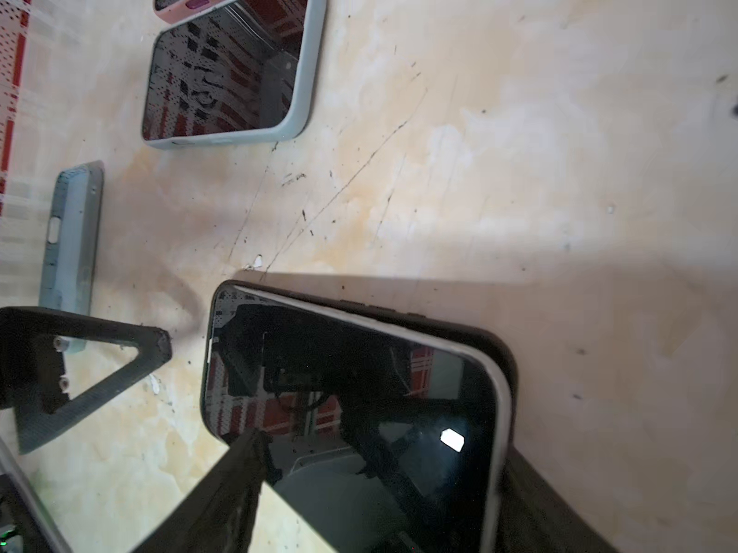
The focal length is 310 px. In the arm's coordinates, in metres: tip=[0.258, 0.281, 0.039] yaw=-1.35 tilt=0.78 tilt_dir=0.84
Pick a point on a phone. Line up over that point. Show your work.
Phone: at (382, 404)
Where the gripper would land: (376, 438)
Gap right in the picture ≈ 0.003 m
Gap up in the picture ≈ 0.010 m
Picture right, in the arm's axes = (cos(yaw), sin(yaw)) = (cos(-1.35), sin(-1.35)) = (0.219, -0.976)
Picture up, in the arm's axes = (-sin(yaw), cos(yaw)) = (0.976, 0.219)
Move = gap right × picture right + gap up × picture up = 0.003 × (0.219, -0.976) + 0.010 × (0.976, 0.219) = (0.010, -0.001) m
New position = tip + move = (0.258, 0.281) + (0.010, -0.001) = (0.268, 0.280) m
Length of the move = √(0.010² + (-0.001)²) = 0.010 m
Lined up before the move (within 0.02 m)? 0.010 < 0.02, so yes
